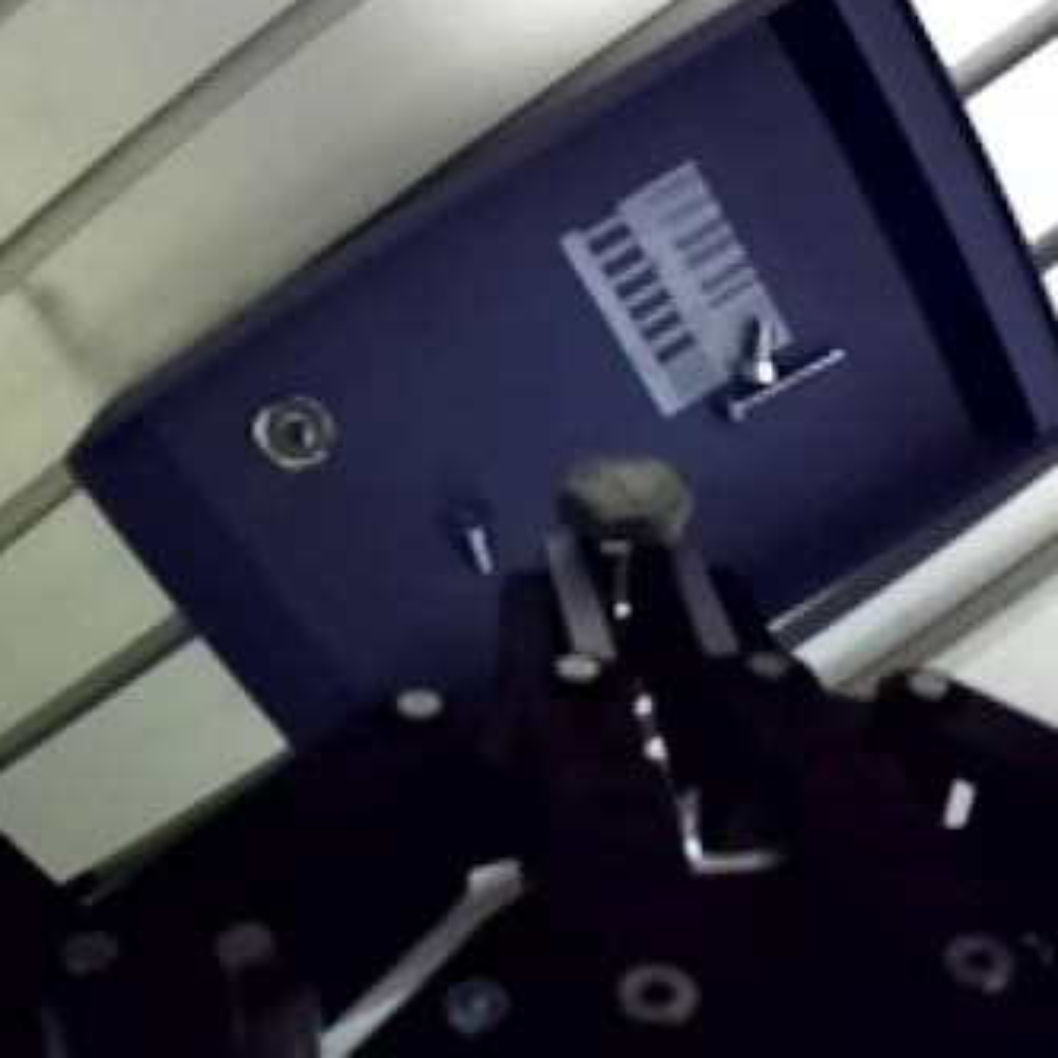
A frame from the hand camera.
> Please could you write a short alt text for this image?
A dark robotic gripper reaches over a container with a few small metallic items in it, resting on a pale slatted surface.
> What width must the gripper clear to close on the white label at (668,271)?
3.7 centimetres
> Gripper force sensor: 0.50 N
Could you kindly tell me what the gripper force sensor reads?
0.50 N
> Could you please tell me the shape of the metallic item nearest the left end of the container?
It is round and ring-like, with a dark centre.
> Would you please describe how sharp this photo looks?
The photo is rather soft and blurry, with little fine detail.
